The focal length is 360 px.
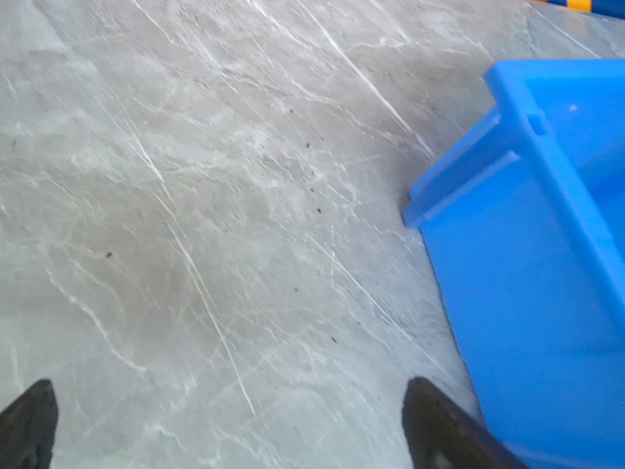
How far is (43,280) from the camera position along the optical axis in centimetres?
19.4

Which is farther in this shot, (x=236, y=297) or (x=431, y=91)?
(x=431, y=91)

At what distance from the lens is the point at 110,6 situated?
272 millimetres

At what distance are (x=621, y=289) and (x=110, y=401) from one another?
0.234 meters

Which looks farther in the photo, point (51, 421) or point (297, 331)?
point (297, 331)

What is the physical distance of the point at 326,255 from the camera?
0.257 meters

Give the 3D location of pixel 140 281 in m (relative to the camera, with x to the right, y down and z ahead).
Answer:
(-0.108, 0.028, 0.212)

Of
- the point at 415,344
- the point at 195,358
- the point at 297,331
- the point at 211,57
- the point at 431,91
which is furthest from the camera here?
the point at 431,91

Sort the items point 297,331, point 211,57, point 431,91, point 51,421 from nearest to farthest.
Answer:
point 51,421 < point 297,331 < point 211,57 < point 431,91

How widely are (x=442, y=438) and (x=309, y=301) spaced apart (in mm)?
152

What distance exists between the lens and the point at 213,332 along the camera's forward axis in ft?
0.713

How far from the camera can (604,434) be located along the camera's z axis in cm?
17.9

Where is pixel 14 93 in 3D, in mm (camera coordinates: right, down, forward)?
(-224, -99, 222)

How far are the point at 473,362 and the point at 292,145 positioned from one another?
0.176 m

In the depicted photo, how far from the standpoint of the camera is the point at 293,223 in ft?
0.842

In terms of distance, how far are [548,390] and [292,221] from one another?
0.499 feet

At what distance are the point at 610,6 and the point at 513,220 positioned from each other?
1.427 feet

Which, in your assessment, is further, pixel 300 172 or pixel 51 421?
pixel 300 172

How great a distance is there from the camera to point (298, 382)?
0.224m

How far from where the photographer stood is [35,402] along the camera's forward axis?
7.5 cm

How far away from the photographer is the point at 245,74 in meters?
0.288

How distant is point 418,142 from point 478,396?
0.565 ft

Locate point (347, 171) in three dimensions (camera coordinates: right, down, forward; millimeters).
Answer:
(24, -46, 284)
